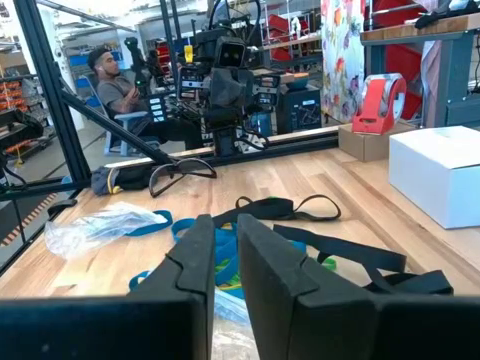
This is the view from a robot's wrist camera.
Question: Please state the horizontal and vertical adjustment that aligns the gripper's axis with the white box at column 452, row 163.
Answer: right by 27.8 centimeters, down by 5.6 centimeters

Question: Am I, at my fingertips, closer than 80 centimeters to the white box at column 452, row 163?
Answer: yep

